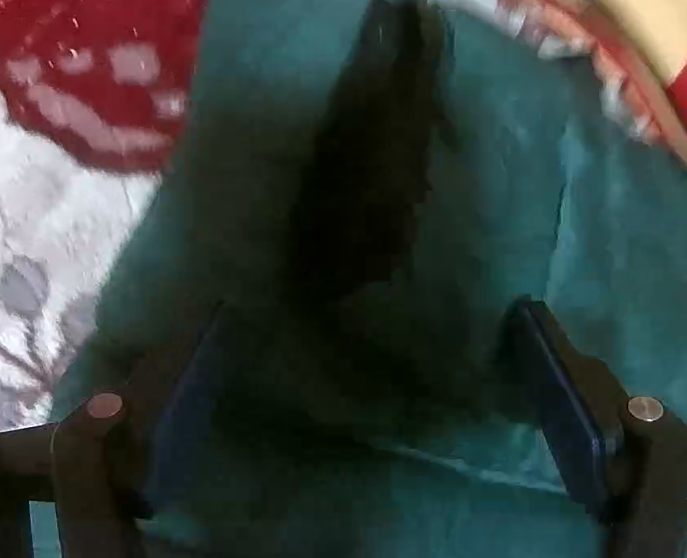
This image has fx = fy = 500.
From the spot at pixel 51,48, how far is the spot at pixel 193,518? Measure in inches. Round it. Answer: About 8 inches
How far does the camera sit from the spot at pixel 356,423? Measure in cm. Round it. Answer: About 14 centimeters
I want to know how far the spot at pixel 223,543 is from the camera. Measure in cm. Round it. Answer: About 12 centimeters
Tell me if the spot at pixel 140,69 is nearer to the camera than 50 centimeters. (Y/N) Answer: Y
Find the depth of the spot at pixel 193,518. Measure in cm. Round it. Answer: About 12 centimeters
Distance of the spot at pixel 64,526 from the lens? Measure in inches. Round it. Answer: About 2 inches
